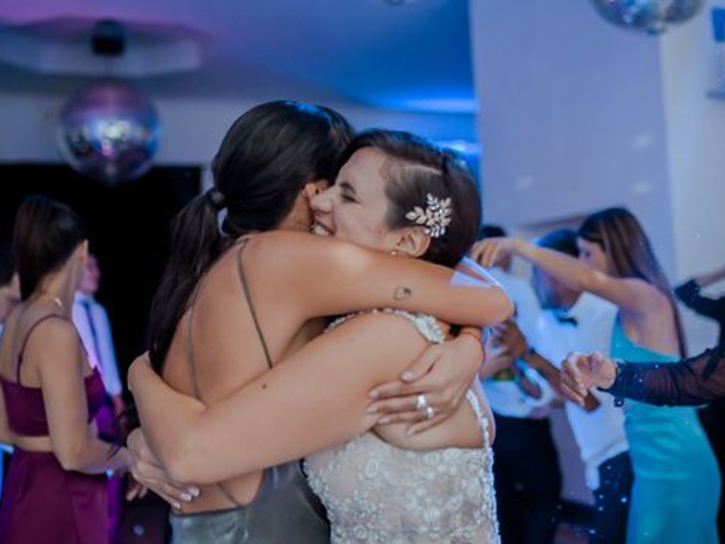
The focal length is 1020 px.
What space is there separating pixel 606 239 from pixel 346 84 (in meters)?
4.79

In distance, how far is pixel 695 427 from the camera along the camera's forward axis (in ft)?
9.78

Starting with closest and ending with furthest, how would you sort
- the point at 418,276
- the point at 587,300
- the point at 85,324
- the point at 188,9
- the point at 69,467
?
the point at 418,276, the point at 69,467, the point at 587,300, the point at 85,324, the point at 188,9

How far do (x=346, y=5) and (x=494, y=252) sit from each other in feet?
11.7

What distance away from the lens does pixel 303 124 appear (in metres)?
1.45

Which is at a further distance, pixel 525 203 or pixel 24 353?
pixel 525 203

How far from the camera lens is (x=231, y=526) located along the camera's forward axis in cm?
141

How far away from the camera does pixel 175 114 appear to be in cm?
827

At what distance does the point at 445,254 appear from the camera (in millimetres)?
1477

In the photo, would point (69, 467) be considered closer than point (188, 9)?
Yes

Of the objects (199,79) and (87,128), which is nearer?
(87,128)

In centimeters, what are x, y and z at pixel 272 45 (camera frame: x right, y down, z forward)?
(-59, -148, 661)

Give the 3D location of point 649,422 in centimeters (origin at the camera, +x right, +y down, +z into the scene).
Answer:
(82, 43, 295)

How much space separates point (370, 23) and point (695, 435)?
3.88 meters

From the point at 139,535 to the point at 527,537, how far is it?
2.45 meters

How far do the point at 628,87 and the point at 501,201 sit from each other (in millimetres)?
1249

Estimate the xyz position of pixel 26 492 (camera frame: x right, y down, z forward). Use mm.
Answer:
(-786, 515, 2394)

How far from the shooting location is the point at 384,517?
1.37 meters

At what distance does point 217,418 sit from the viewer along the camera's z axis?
1252mm

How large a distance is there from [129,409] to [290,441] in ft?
1.68

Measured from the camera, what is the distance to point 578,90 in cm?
473

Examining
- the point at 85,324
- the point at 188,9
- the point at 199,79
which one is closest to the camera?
the point at 85,324

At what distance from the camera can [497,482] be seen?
158 inches
